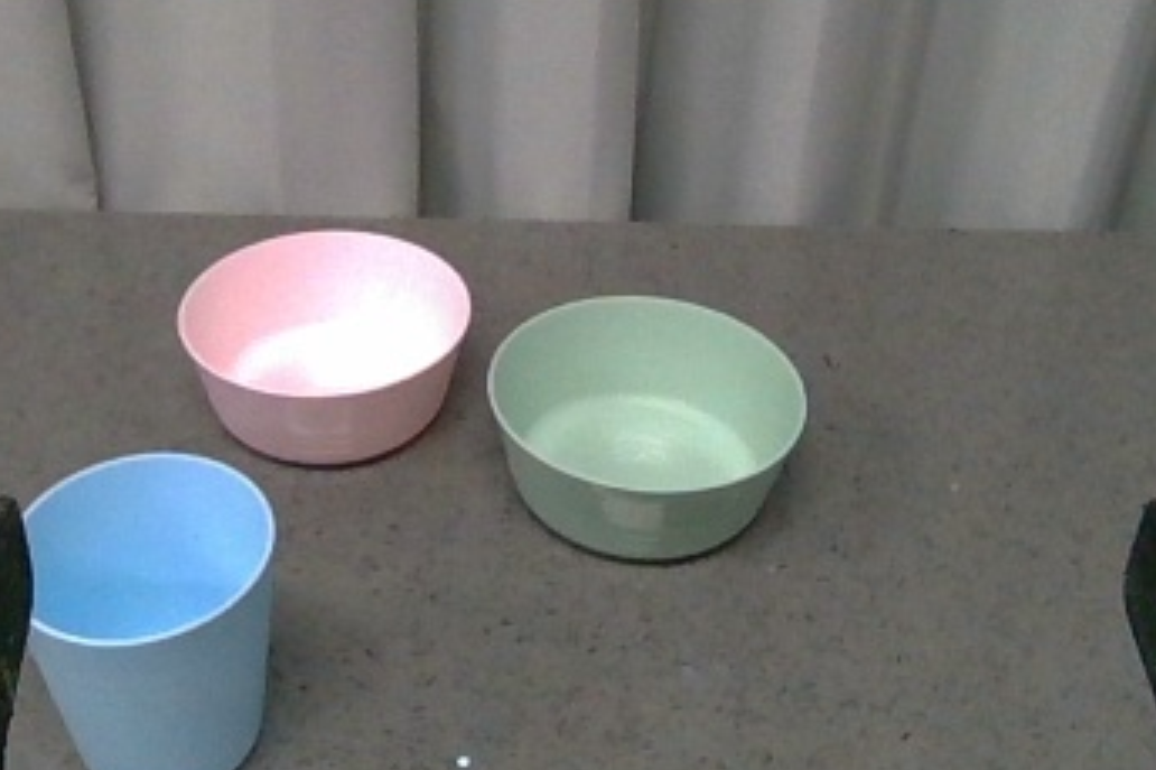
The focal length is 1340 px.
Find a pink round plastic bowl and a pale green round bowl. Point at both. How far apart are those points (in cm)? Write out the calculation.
Pink round plastic bowl: pixel (324, 334), depth ≈ 60.4 cm
Pale green round bowl: pixel (653, 411), depth ≈ 55.2 cm
Difference in the image plane ≈ 14.3 cm
Depth difference = 60.4 − 55.2 = 5.2 cm
Distance = √(difference in the image plane² + depth difference²) = √(14.3² + 5.2²) = 15.2 cm
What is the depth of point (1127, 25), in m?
0.652
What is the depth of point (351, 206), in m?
0.709
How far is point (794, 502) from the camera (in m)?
0.516
